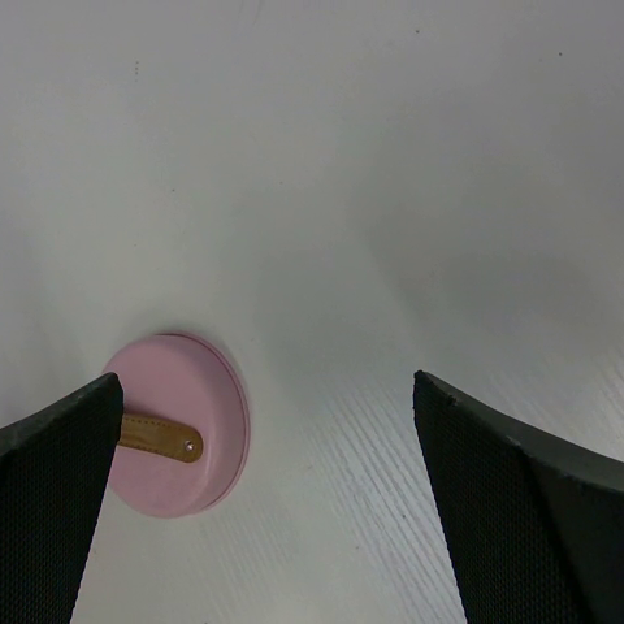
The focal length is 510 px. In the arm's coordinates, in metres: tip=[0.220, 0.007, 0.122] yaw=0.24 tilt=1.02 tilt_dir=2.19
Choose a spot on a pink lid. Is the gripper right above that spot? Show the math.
Pink lid: pixel (180, 377)
Spot straight below the gripper: (382, 366)
Error right in the picture ≈ -0.106 m
Error up in the picture ≈ -0.007 m
Picture right, in the arm's axes = (cos(yaw), sin(yaw)) = (cos(0.24), sin(0.24)) = (0.971, 0.238)
Picture up, in the arm's axes = (-sin(yaw), cos(yaw)) = (-0.238, 0.971)
Move = error right * picture right + error up * picture up = -0.106 * (0.971, 0.238) + (-0.007) * (-0.238, 0.971) = (-0.101, -0.032) m
New position = tip + move = (0.220, 0.007) + (-0.101, -0.032) = (0.119, -0.025) m
Distance to move = sqrt((-0.101)^2 + (-0.032)^2) = 0.106 m
Lined up (within 0.02 m)? 0.106 >= 0.02, so no
